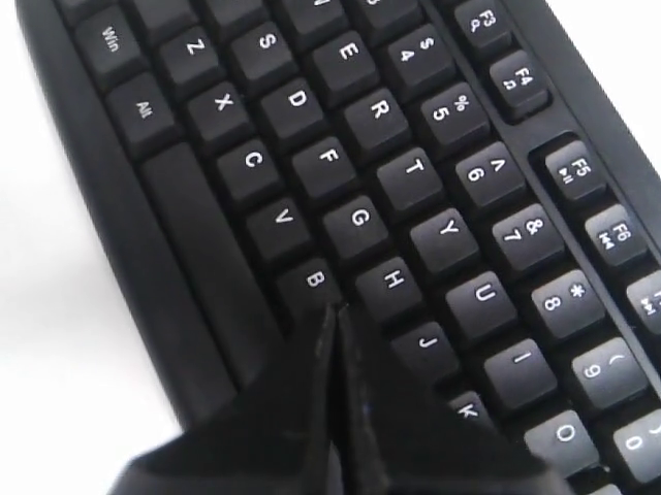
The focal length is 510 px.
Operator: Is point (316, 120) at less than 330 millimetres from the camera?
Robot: yep
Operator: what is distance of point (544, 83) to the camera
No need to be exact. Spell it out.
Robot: one hundred thirty-seven millimetres
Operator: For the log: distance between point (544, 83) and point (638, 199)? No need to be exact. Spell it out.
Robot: thirty-nine millimetres
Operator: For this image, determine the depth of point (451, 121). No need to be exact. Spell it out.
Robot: one hundred thirty-eight millimetres
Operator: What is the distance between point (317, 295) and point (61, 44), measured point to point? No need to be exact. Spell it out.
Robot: one hundred nine millimetres
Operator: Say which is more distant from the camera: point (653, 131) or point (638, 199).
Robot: point (653, 131)
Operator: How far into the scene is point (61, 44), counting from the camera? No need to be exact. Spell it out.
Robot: one hundred fifty-six millimetres
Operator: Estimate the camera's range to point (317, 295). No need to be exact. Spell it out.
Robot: one hundred thirty-six millimetres
